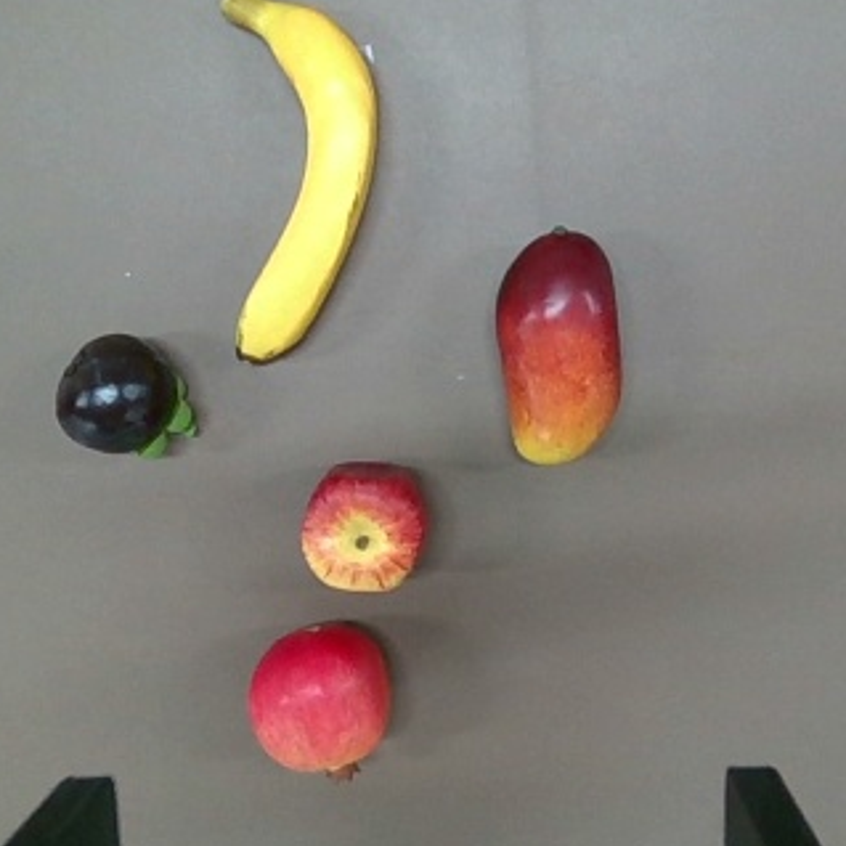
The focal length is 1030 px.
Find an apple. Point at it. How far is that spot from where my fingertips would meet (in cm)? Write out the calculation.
Where the fingertips would meet: at (429, 795), depth ≈ 16.4 cm
Apple: at (364, 521), depth ≈ 52.1 cm
Forward = object depth − fingertip depth = 52.1 − 16.4 = 35.7 cm
Right of the fingertips ≈ -5.5 cm
Down from the fingertips ≈ -0.4 cm
Straight-line distance = √(forward² + right² + down²) = √(35.7² + (-5.5)² + (-0.4)²) = 36.1 cm
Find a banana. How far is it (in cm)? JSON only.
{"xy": [330, 75], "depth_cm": 50.5}
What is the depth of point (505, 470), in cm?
57.9
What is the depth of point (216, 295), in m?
0.562
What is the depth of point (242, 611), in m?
0.595
